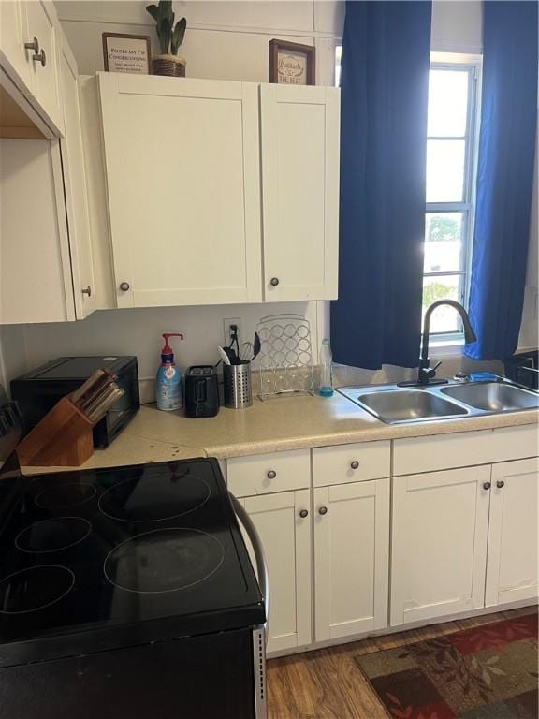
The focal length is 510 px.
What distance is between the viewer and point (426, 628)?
6.86 ft

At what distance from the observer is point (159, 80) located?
172 cm

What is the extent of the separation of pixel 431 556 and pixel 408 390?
712mm

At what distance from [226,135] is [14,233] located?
0.80 metres

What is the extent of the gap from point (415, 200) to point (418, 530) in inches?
54.8

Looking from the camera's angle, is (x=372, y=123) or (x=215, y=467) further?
(x=372, y=123)

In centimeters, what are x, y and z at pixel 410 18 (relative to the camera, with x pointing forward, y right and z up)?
(215, 59, 143)

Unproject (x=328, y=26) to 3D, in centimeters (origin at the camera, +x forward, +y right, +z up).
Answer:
(216, 25, 140)

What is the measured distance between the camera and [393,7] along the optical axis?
2.13 m

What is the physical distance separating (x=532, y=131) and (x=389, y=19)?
84 cm

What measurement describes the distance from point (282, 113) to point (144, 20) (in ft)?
2.29

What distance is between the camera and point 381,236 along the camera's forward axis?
2223 millimetres

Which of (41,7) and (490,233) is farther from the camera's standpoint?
(490,233)

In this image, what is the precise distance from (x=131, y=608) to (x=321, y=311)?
166 centimetres

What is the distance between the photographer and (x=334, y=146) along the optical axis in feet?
6.27

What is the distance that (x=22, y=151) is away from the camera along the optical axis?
1.41m

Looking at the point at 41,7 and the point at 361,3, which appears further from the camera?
the point at 361,3

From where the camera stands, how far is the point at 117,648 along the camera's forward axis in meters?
0.88

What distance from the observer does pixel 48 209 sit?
4.78ft

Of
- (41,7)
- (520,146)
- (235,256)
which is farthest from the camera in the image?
(520,146)

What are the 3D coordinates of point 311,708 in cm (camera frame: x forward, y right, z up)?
(173, 14, -118)

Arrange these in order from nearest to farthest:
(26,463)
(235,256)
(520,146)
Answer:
1. (26,463)
2. (235,256)
3. (520,146)

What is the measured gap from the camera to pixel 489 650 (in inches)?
77.6
